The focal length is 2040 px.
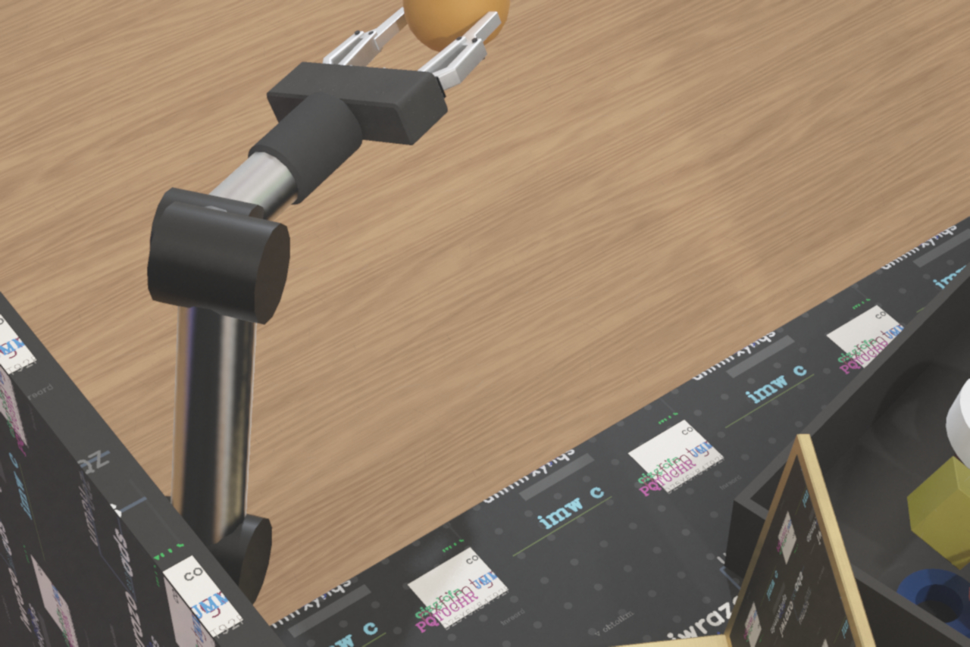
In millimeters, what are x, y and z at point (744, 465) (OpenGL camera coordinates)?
(189, -104, -1490)

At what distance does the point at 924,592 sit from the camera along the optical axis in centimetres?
139.5

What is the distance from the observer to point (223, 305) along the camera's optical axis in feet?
3.65

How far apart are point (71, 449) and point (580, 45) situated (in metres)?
2.38

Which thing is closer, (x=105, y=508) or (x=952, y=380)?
(x=105, y=508)

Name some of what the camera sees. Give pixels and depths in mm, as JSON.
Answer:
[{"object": "block", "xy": [944, 512], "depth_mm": 1345}]

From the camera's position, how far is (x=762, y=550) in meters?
1.29

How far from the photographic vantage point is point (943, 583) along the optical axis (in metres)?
1.39

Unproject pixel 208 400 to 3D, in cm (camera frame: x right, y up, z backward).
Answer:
(-15.6, -4.3, -114.7)

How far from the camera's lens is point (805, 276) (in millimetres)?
2815

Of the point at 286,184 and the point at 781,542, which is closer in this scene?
the point at 781,542

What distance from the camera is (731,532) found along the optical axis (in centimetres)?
139.7

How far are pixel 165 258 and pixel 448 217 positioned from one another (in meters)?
1.79

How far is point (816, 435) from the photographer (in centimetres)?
141.8

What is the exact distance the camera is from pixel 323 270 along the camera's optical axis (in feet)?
9.26

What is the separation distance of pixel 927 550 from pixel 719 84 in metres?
1.74

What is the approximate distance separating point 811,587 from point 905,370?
1.147ft
